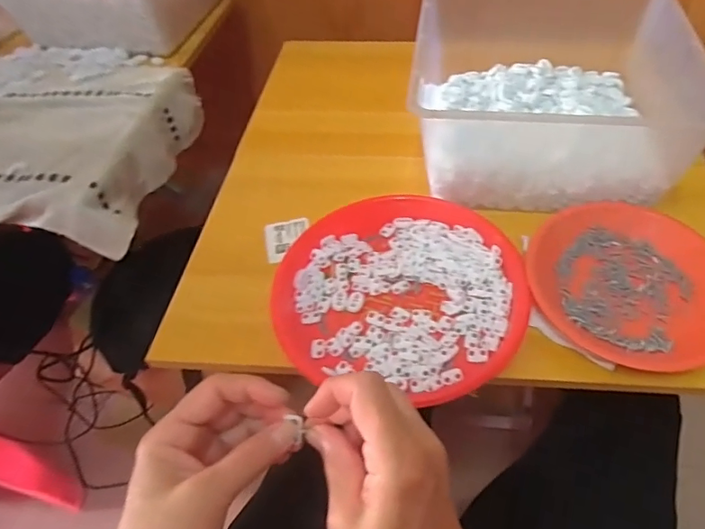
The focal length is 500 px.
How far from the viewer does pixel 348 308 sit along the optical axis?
490 millimetres

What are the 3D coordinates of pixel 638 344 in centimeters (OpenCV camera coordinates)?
(26.0, 7.3, 43.2)

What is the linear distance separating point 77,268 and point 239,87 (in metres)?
0.469

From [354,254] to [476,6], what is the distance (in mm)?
376

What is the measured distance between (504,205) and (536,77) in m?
0.219

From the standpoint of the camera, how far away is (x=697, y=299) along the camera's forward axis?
1.470ft

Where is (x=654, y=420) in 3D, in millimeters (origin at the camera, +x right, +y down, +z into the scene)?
(350, 180, 551)

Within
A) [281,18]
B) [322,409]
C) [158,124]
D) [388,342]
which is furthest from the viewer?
[281,18]

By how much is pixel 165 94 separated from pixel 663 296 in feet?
2.294

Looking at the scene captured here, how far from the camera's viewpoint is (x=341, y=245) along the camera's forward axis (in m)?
0.540

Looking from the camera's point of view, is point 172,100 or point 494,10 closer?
point 494,10

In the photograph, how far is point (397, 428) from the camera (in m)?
0.258

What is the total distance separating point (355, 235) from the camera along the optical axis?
550 mm

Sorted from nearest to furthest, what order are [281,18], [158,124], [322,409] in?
1. [322,409]
2. [158,124]
3. [281,18]

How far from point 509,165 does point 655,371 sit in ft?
0.823

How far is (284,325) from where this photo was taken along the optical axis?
0.474m

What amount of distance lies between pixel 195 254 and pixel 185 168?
1.924 feet

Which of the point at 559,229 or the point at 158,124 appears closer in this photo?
the point at 559,229

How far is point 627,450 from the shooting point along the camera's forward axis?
21.53 inches

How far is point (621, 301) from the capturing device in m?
0.461

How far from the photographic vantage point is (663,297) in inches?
18.04

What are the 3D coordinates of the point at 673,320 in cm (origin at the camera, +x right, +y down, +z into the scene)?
(30.1, 5.2, 44.1)

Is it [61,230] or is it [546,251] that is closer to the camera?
[546,251]
